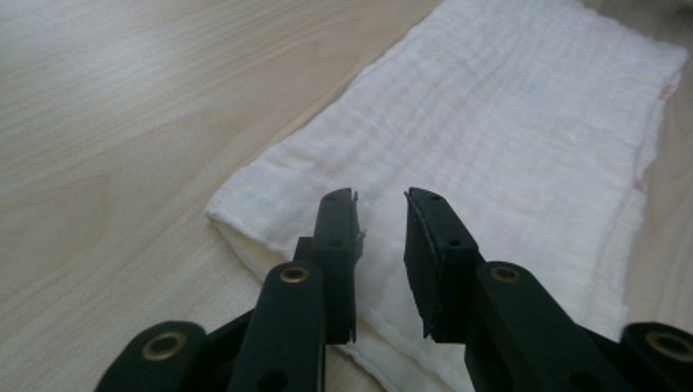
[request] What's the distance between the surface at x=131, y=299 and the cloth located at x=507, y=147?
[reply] 166 millimetres
